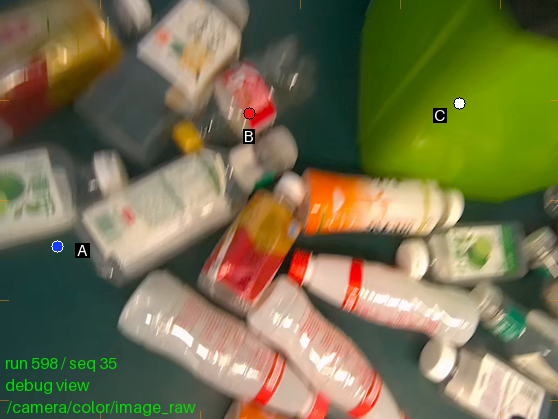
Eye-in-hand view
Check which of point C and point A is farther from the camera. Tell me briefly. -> Point A is the farther one.
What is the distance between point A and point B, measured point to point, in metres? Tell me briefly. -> Somewhere around 0.211 metres.
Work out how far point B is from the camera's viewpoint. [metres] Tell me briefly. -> Approximately 0.352 metres.
